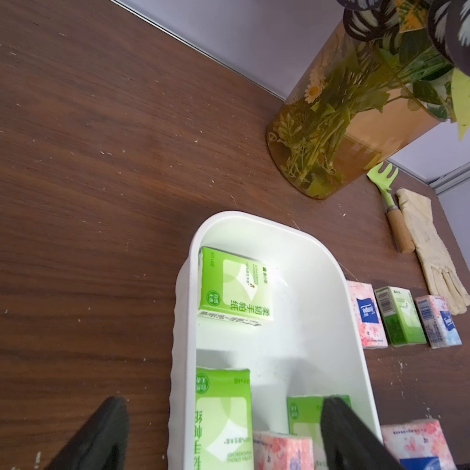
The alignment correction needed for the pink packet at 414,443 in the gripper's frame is 6.7 in to the right and 6.9 in down.
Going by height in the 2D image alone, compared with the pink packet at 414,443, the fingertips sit higher.
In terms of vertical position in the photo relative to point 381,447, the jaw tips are further up.
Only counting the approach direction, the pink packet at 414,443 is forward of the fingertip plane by 3.4 in.
